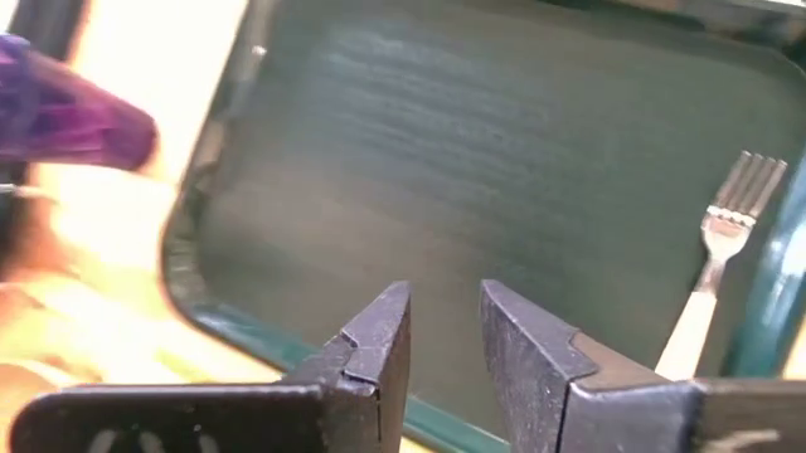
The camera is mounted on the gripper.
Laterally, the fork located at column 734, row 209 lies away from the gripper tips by two hundred two millimetres right.
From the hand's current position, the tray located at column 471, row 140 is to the right.
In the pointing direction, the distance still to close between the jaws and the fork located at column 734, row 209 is one hundred fifty-eight millimetres.
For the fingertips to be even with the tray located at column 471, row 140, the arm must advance two hundred twenty-three millimetres.
